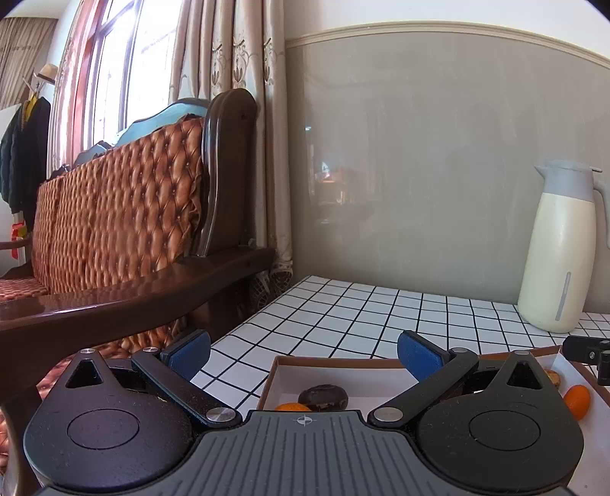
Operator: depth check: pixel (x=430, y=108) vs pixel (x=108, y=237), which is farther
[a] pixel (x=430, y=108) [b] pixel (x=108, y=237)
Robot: [b]
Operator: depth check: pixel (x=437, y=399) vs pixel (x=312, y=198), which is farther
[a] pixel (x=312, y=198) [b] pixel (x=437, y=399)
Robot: [a]
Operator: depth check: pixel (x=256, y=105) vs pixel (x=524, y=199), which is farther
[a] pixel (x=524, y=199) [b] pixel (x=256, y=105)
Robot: [b]
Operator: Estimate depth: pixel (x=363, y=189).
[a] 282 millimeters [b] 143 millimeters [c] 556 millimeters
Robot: [c]
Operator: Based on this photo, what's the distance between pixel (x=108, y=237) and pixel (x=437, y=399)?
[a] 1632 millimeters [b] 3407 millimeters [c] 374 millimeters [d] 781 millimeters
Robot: [d]
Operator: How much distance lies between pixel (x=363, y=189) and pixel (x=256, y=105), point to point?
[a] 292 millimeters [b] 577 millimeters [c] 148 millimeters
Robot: [a]
